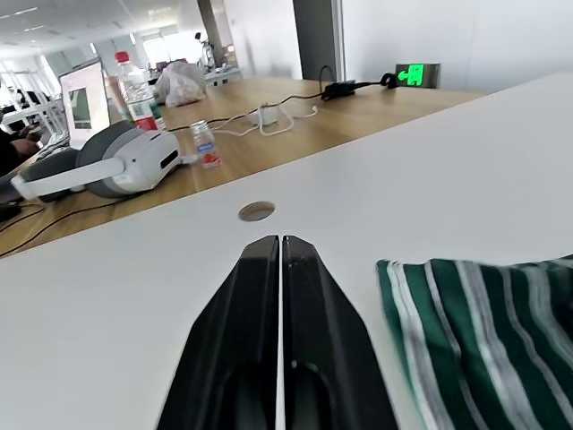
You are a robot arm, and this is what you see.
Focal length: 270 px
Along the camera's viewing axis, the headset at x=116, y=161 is 16.8 inches out.
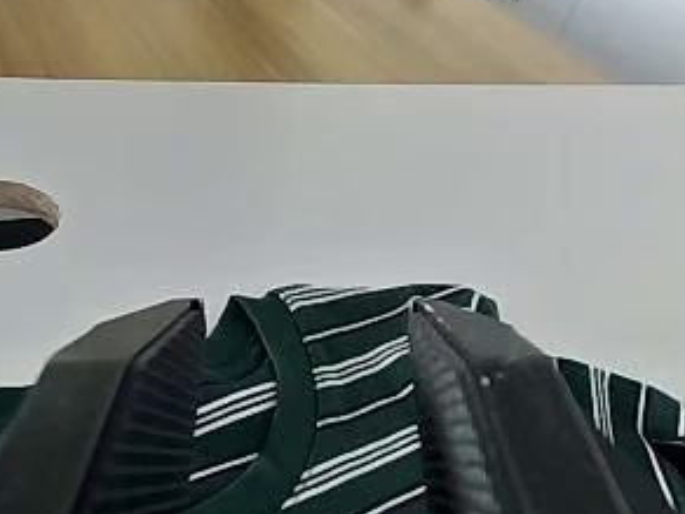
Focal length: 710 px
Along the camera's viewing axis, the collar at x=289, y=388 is 10.1 inches out.
